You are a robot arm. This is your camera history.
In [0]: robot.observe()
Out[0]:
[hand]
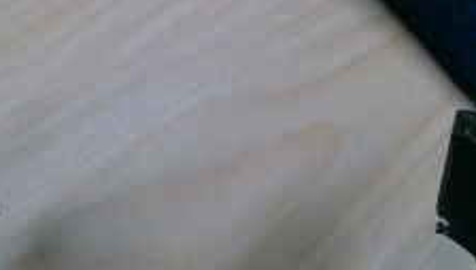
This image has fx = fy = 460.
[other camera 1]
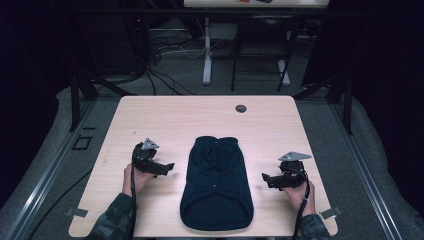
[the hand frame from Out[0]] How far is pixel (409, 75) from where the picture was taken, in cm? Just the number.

14.8

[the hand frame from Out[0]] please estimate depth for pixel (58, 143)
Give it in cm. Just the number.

11.9

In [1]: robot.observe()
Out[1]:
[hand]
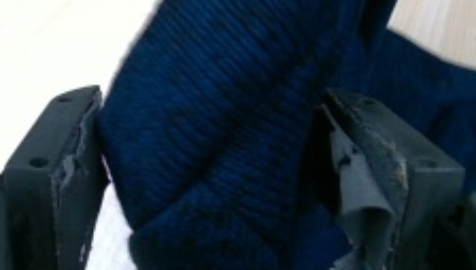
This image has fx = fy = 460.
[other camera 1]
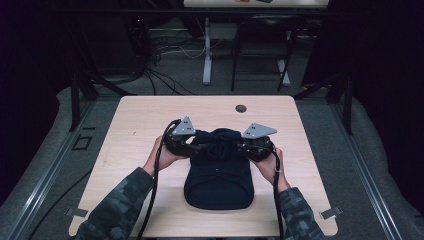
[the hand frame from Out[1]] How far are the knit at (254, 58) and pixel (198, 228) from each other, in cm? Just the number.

3.9

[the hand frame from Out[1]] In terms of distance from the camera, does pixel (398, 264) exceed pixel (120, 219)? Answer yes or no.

no

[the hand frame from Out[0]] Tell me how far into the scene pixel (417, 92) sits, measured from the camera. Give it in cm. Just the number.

14.6

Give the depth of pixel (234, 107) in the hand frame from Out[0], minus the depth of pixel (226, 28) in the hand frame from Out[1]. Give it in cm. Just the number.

5.2

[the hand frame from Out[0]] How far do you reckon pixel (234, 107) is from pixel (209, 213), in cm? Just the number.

3.1

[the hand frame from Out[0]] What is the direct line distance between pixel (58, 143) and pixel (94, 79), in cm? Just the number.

2.1

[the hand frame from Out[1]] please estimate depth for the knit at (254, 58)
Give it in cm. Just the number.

8.6

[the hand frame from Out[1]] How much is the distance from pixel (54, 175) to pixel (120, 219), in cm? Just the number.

17.9

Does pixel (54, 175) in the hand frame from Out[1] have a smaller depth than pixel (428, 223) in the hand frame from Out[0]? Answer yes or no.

yes

